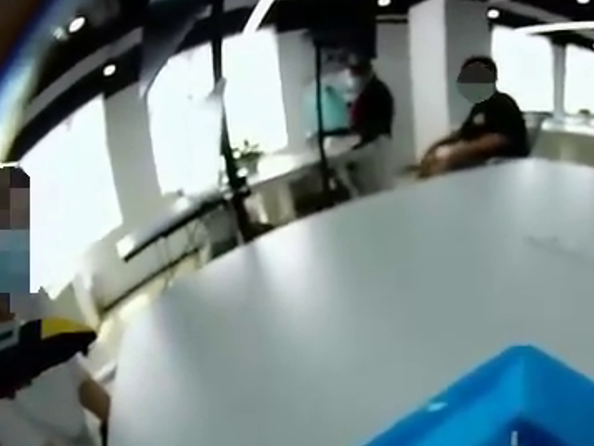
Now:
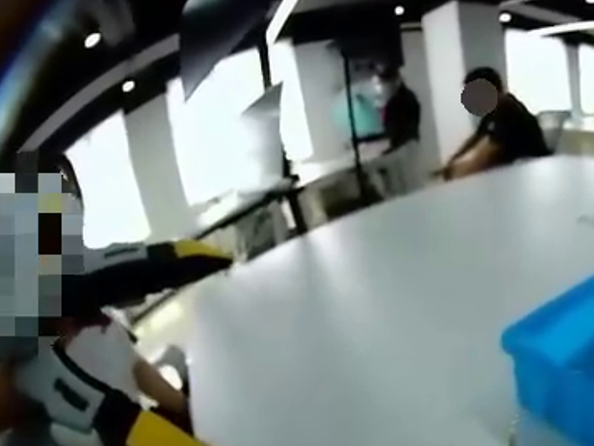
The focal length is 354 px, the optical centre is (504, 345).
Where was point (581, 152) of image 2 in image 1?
[559, 154]
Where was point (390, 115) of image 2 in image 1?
[359, 110]
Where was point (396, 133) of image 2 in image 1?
[366, 129]
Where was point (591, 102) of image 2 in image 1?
[574, 102]
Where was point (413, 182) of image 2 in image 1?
[382, 179]
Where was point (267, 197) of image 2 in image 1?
[205, 205]
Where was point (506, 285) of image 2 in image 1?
[417, 335]
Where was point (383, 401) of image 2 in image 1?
out of view
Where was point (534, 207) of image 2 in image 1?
[481, 222]
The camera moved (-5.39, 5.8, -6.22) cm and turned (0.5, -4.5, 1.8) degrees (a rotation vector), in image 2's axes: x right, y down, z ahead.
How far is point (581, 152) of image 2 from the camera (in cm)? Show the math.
Same point in image 1: (559, 154)
Lens distortion: too large to triangulate
Depth by eye ~ 296.5 cm
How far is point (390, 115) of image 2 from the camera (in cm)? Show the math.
Same point in image 1: (359, 110)
Lens distortion: too large to triangulate
Depth by eye ~ 189.4 cm
